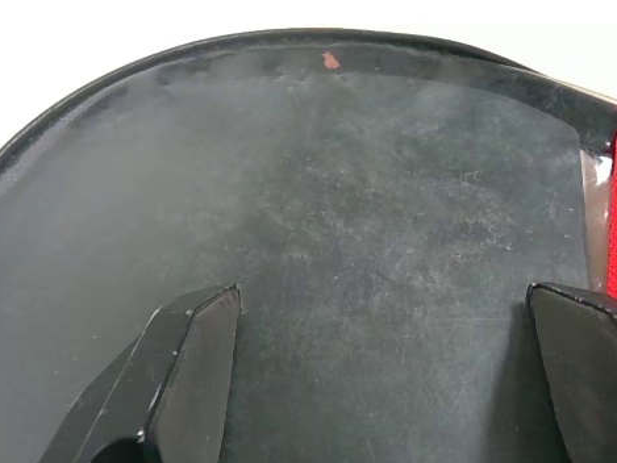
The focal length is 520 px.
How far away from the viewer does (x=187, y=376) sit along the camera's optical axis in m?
0.070

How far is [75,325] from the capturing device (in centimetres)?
11.2

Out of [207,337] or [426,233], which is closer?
[207,337]

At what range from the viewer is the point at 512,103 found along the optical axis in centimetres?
15.1

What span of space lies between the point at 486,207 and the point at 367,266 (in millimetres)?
35

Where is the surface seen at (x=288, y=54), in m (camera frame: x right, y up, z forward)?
(-0.006, 0.059, 0.175)

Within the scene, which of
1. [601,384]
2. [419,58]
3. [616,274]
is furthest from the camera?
[419,58]

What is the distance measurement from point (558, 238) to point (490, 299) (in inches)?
1.00

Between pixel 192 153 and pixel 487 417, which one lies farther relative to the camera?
pixel 192 153

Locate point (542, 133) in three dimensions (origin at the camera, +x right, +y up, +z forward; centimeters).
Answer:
(6.6, 2.8, 14.2)

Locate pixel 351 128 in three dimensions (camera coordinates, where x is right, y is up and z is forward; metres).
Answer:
(0.013, 0.030, 0.150)

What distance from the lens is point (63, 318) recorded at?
113 mm

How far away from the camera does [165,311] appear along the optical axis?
0.084m

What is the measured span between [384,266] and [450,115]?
6.0cm

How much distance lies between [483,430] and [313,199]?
0.068 metres

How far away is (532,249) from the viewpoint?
116 mm

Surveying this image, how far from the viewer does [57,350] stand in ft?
0.354

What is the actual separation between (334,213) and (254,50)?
7.8cm

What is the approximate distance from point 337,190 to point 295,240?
0.76 inches

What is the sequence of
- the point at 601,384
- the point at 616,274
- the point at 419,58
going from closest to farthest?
1. the point at 601,384
2. the point at 616,274
3. the point at 419,58

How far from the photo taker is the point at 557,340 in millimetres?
92

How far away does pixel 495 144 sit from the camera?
14.0 centimetres
